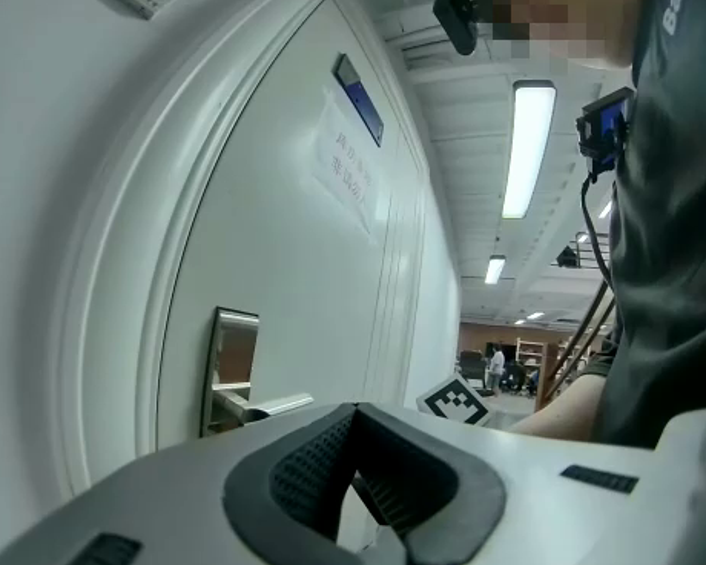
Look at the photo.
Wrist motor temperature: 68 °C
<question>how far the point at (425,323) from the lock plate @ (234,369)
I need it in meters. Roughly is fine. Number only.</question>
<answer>1.40</answer>
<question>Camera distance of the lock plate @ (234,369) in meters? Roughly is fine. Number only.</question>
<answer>0.29</answer>
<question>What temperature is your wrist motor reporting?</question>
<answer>68 °C</answer>
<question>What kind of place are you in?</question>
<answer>You are beside a white door in a large indoor space that looks like an office or workshop.</answer>
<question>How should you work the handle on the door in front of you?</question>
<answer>Grip it gently and turn it slowly</answer>
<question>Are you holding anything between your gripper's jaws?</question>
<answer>No, nothing can be seen held between the dark jaws.</answer>
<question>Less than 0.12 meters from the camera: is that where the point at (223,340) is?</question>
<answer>no</answer>
